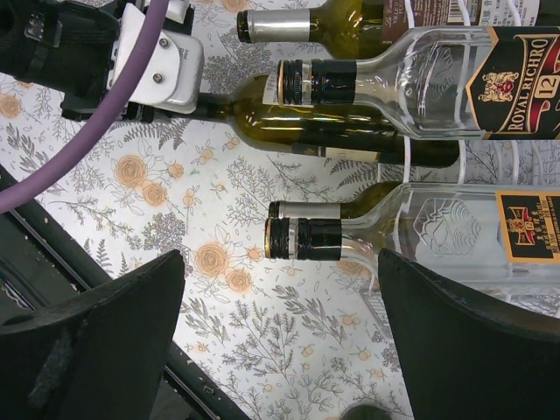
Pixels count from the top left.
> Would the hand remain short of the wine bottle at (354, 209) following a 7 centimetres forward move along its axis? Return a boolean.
true
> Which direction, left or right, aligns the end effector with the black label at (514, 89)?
right
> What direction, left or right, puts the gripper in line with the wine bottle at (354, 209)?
right
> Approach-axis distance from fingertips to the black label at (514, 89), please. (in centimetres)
approx. 10.0 centimetres
